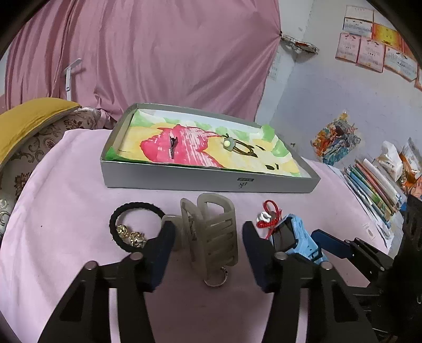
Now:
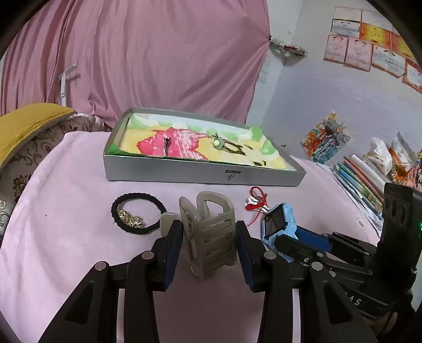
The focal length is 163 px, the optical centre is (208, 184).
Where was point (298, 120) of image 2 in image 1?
[309, 119]
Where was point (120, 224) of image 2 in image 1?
[119, 242]
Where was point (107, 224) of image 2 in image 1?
[106, 239]
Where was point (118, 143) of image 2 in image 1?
[119, 144]
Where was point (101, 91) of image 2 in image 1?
[107, 85]
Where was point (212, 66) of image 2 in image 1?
[222, 61]
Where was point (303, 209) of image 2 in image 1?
[315, 218]
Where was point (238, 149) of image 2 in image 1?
[249, 150]
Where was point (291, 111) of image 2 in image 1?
[301, 109]
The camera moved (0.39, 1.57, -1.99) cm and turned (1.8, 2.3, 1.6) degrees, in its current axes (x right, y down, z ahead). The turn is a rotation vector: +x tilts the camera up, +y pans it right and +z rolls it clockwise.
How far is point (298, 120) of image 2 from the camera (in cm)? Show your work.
Match in image 1: (309, 119)
Lens distortion: too large to triangulate
Depth by eye ≈ 101.1 cm
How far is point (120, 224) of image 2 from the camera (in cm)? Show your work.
Match in image 1: (119, 242)
Lens distortion: too large to triangulate
Depth by eye ≈ 12.6 cm
